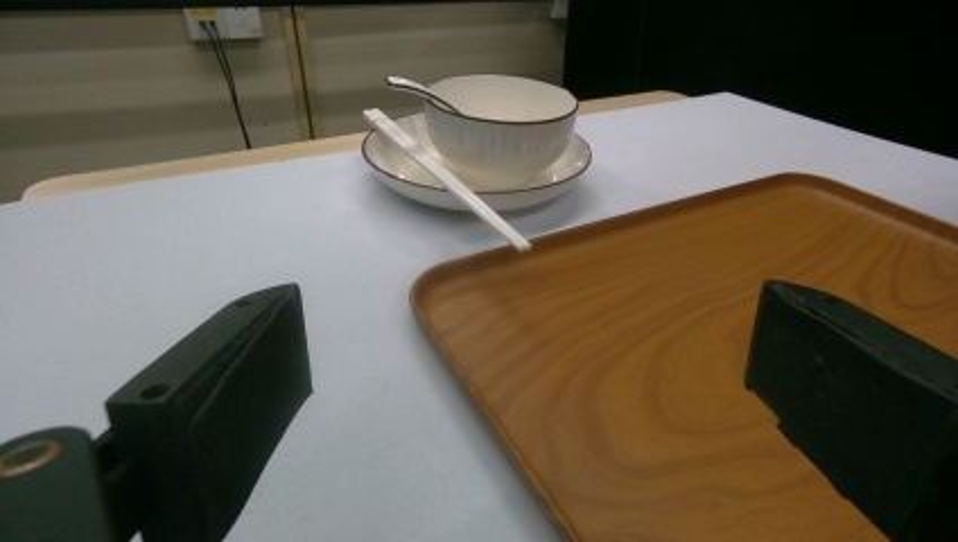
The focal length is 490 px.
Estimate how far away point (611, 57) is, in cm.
145.6
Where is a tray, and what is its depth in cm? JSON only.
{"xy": [590, 330], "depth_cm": 25.3}
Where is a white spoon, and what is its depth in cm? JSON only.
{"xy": [396, 84], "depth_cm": 32.8}
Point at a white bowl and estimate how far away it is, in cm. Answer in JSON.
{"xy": [500, 141], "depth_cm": 32.6}
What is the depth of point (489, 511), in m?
0.18
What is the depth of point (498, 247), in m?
0.33
